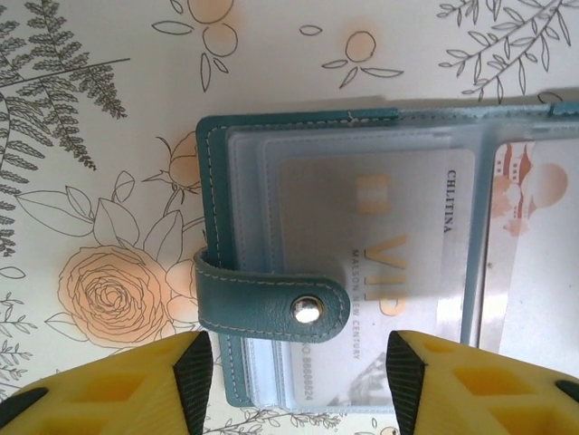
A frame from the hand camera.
Depth of the credit cards at (371, 236) from the viewer (inches)? Format: JSON
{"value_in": 4.0}
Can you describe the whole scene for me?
A teal card holder with pale stitching lies open on a white surface printed with line-drawn flowers and leaves in black and peach. Cards sit in its clear plastic sleeves, and a strap with a silver snap extends over the left side. Two yellow and black gripper fingers reach in from the bottom of the view.
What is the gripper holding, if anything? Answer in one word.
Nothing
Range to the card holder at (210, 200) (inches)? Format: JSON
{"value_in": 4.0}
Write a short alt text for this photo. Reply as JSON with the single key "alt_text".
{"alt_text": "An open teal card holder with cards in clear sleeves, lying on a floral-patterned surface, with yellow and black gripper fingers at the bottom edge."}
Is it the case that the spot at (309, 294) is closer to the camera than the spot at (71, 395)? Format: JSON
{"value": false}
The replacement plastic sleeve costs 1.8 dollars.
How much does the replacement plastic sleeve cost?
1.8 dollars
